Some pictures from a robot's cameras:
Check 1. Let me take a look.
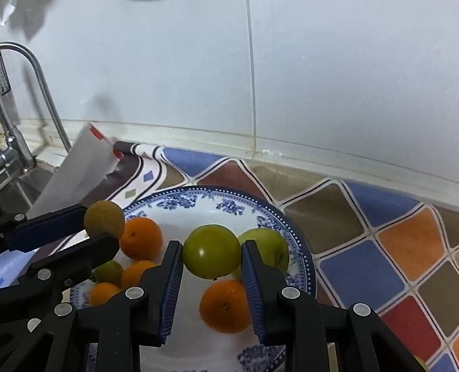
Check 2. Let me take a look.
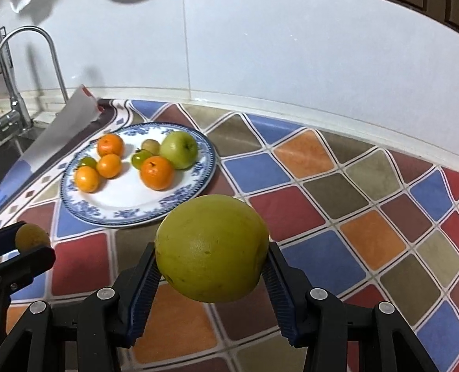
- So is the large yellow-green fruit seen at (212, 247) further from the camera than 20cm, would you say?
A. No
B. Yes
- A.
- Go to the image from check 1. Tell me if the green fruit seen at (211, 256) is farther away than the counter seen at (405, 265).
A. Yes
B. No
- B.
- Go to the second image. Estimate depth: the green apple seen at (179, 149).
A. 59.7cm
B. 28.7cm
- B.
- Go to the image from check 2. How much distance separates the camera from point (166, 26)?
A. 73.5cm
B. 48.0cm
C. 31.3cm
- C.
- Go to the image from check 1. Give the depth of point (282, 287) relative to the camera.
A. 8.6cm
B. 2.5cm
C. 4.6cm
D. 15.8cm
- A.
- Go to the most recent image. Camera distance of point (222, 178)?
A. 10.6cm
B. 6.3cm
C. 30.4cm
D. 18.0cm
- C.
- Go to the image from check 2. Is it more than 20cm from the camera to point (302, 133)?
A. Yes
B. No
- A.
